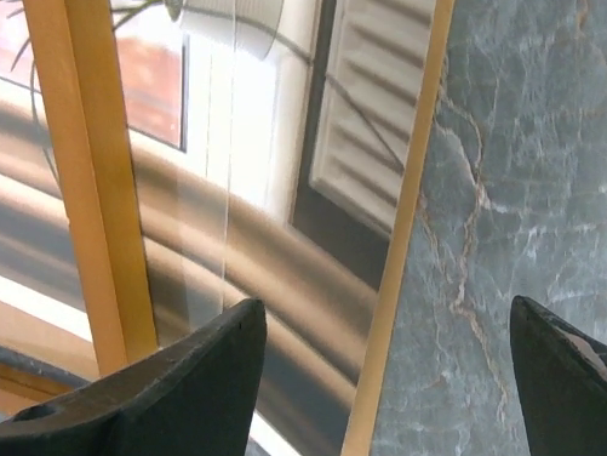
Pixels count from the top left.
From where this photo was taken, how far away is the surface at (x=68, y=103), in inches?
I'd say 8.8 in.

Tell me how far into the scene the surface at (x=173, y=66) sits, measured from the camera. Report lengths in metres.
That's 0.221 m.

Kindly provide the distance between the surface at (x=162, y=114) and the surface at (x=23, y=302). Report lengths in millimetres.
My estimate is 163 mm.

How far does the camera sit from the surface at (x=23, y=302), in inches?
12.8 in from the camera.

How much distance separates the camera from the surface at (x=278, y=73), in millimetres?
The depth is 201 mm.

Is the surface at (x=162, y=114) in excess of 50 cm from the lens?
nope

